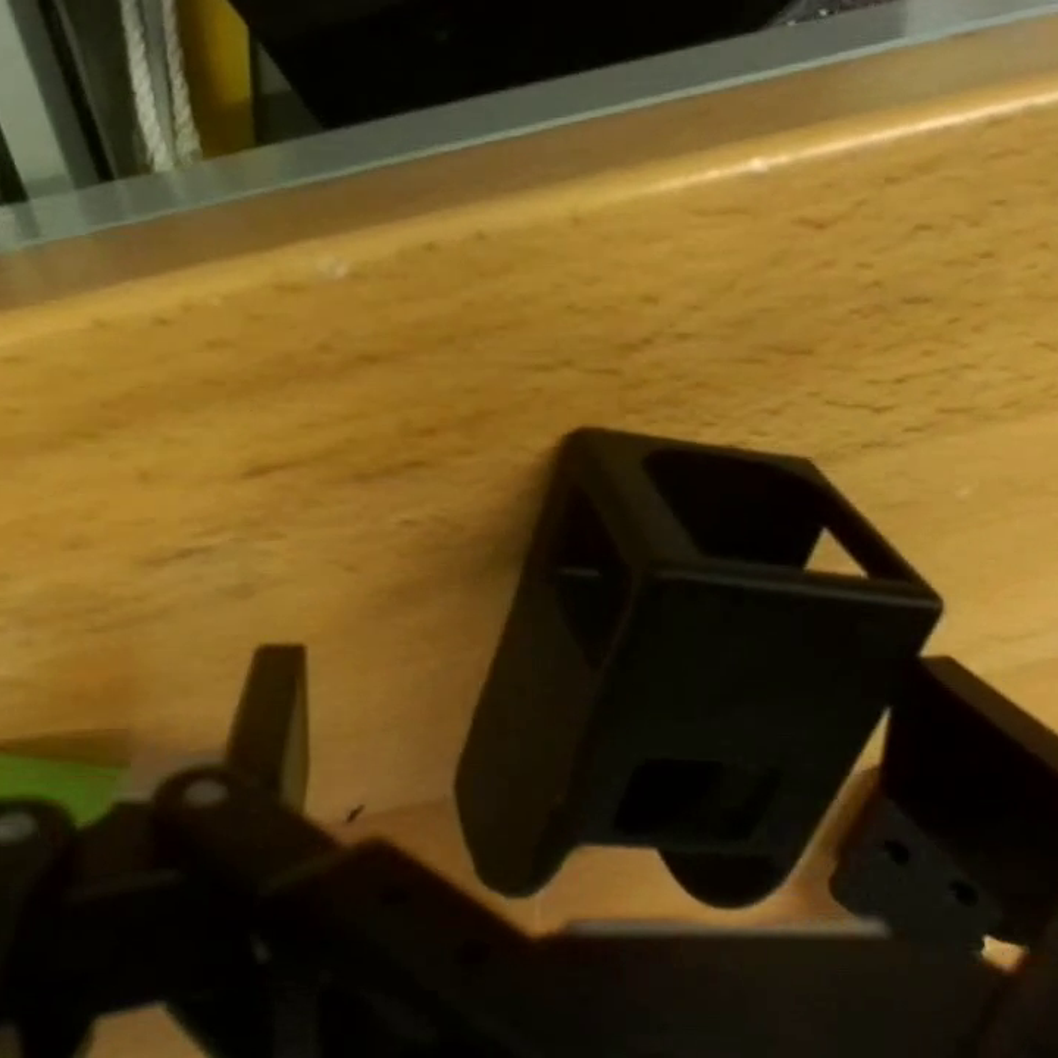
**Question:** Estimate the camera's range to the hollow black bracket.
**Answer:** It's 0.149 metres away.

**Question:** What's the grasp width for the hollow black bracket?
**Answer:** That'd be about 0.057 metres.

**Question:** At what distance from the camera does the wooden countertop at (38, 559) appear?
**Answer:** Maybe 0.176 metres.

